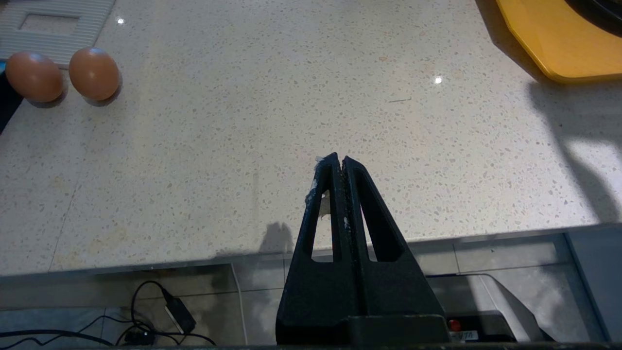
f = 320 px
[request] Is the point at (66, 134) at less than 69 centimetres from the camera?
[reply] yes
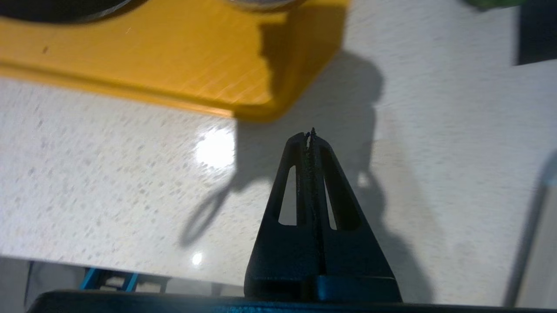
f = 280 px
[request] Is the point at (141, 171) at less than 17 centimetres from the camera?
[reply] no
